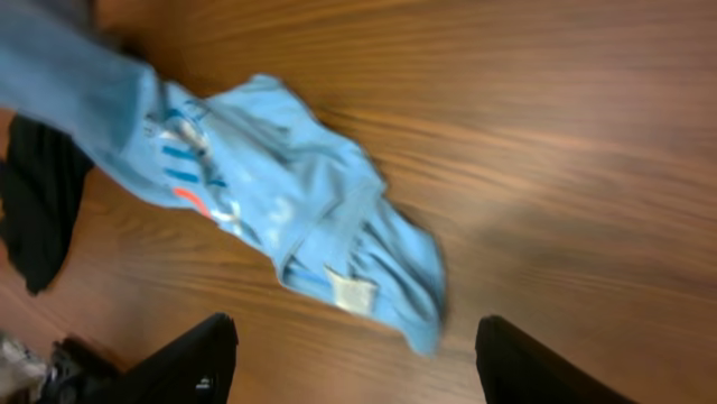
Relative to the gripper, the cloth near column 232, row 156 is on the left.
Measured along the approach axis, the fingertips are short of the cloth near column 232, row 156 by 237 mm.
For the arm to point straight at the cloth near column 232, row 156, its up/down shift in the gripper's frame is 27 mm down.
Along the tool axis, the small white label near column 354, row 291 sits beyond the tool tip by 171 mm.
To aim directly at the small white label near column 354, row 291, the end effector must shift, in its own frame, down.
